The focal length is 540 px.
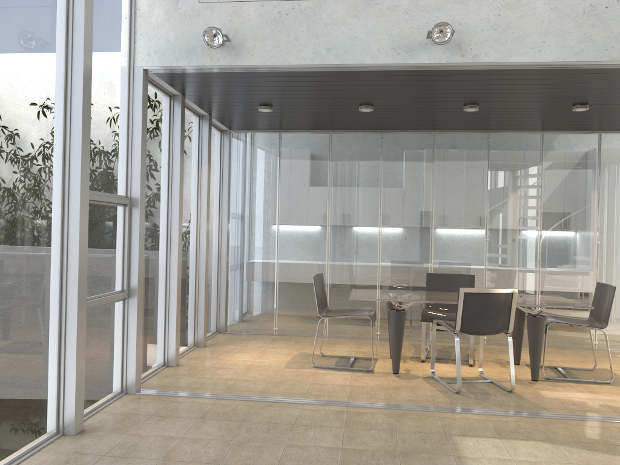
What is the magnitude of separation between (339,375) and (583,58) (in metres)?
3.40

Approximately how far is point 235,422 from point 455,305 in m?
3.28

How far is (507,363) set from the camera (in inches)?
228

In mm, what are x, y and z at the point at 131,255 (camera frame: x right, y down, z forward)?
(-1476, 192, 4429)

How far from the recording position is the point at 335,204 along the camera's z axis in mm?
7026

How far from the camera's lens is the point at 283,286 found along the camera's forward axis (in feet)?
23.1

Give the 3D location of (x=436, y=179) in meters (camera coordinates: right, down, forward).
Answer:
(1.63, -0.68, 6.88)

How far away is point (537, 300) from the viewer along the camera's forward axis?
5.34m

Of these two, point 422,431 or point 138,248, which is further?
point 138,248

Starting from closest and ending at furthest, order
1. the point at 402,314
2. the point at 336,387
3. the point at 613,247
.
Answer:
1. the point at 336,387
2. the point at 402,314
3. the point at 613,247

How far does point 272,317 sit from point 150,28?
3.94m

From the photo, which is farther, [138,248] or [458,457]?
[138,248]

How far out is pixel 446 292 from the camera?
5.95 meters

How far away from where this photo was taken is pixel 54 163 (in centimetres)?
342

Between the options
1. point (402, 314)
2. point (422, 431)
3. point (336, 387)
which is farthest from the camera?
point (402, 314)

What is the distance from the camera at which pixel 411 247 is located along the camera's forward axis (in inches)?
272

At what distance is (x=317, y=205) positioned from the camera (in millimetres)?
7045

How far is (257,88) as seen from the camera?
4.99 meters

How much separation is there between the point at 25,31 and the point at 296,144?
4214 mm

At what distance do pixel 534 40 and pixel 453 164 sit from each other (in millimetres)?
2832

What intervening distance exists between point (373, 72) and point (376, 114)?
1534mm

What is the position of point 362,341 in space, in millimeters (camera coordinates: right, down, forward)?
(670, 1382, 6789)

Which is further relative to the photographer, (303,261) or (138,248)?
(303,261)
